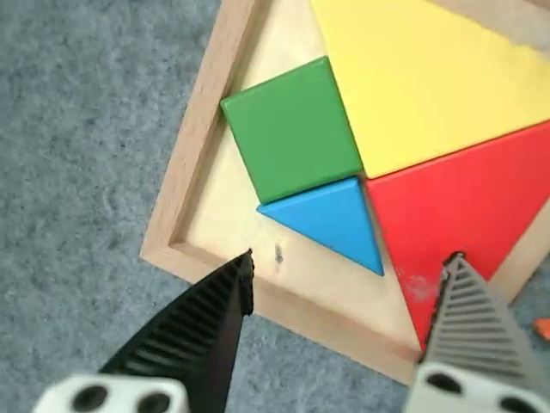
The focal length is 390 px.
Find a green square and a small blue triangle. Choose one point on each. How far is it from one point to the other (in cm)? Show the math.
Green square: pixel (292, 129), depth ≈ 11.9 cm
Small blue triangle: pixel (332, 221), depth ≈ 12.6 cm
Offset in the image plane ≈ 3.1 cm
Depth offset = 12.6 - 11.9 = 0.7 cm
Straight-line distance = sqrt(offset in the image plane^2 + depth offset^2) = sqrt(3.1^2 + 0.7^2) = 3.2 cm
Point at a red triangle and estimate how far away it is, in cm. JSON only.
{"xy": [469, 198], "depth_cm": 11.7}
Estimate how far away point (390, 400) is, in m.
0.154
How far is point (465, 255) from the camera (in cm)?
12.0
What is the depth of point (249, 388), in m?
0.166
